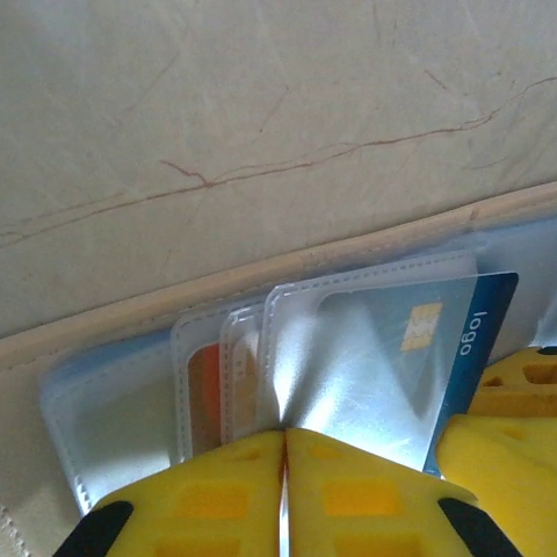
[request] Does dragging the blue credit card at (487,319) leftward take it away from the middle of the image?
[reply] No
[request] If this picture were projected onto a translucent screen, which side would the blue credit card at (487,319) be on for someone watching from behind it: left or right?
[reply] Left
